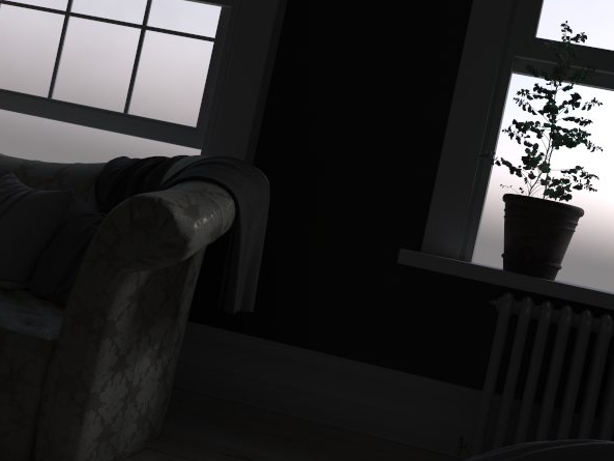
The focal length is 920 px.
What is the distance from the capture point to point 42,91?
4.89 meters

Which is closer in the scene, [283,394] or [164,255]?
[164,255]

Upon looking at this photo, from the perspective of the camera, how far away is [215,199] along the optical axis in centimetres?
314

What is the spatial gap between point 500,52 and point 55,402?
2.48m

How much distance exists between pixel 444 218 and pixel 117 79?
184 cm

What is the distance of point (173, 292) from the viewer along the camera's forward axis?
3.38m

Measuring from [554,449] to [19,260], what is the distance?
2.62m

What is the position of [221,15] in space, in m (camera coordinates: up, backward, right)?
(1.08, -4.63, -0.43)

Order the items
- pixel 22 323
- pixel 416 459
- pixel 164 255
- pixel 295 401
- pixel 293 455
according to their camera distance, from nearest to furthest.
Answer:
pixel 164 255
pixel 22 323
pixel 293 455
pixel 416 459
pixel 295 401

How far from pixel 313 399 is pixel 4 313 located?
5.70 ft

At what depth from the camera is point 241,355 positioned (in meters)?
4.59

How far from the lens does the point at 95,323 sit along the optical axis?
2974 millimetres

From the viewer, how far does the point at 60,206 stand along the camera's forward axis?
375 centimetres

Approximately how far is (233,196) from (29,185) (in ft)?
4.44

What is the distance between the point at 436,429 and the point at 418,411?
0.38 feet

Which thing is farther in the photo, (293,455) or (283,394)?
(283,394)

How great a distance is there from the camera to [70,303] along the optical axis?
3.01 metres

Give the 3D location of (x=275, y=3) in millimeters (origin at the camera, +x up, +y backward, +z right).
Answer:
(1101, -4477, -149)

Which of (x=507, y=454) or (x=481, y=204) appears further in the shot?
(x=481, y=204)

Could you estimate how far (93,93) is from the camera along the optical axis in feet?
15.8

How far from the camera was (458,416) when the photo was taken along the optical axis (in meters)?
4.31

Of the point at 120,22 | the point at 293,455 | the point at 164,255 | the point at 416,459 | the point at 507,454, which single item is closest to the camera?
the point at 507,454

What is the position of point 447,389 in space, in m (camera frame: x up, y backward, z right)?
(-0.75, -4.34, 0.67)
